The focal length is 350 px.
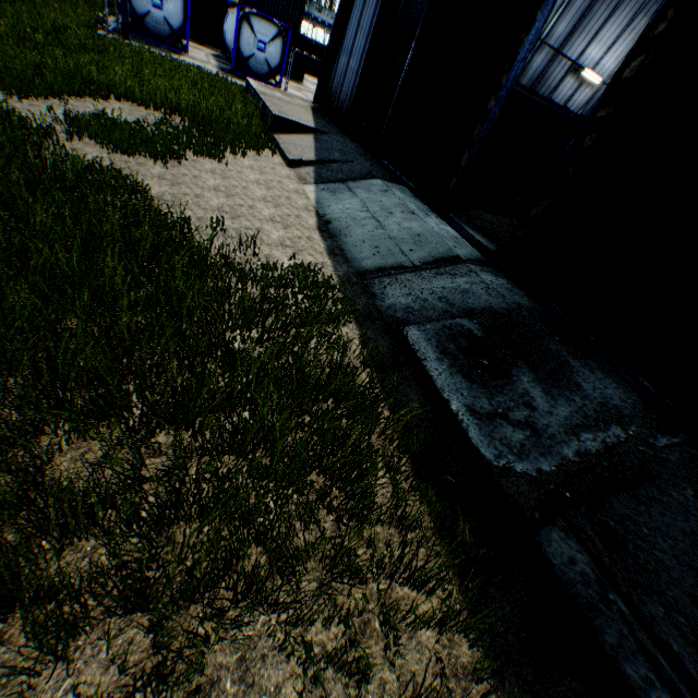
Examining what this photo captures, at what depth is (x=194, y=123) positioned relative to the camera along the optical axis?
9.49 metres

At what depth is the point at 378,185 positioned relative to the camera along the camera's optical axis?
9508 mm

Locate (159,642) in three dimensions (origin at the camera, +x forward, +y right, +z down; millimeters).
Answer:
(1896, -1028, 1596)

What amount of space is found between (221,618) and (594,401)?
15.7 feet

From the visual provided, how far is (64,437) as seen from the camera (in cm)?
267

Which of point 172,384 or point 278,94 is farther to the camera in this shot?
point 278,94

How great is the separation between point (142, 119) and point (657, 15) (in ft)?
33.0

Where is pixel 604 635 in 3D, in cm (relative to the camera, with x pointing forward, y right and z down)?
(269, 197, 220)

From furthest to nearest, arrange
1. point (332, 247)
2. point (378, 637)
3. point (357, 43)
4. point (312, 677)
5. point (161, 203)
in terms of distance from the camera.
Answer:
point (357, 43) > point (332, 247) > point (161, 203) > point (378, 637) > point (312, 677)

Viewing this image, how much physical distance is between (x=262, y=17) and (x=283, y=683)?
26.6m

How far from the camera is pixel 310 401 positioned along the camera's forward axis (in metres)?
3.39

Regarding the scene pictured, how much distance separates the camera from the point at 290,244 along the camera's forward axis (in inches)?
253

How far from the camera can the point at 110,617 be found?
2.03 m

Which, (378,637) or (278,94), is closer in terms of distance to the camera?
(378,637)

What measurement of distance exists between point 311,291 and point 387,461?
2.81 meters

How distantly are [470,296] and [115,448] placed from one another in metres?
5.53

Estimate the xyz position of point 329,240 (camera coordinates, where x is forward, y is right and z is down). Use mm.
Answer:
(7199, -394, -2239)

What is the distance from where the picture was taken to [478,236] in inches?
347

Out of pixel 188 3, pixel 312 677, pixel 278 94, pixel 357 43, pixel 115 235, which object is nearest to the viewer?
pixel 312 677

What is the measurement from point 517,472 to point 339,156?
34.8 feet

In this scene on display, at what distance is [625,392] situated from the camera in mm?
4984

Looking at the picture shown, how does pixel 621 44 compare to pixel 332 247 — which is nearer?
pixel 332 247

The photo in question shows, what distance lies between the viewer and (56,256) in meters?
3.45
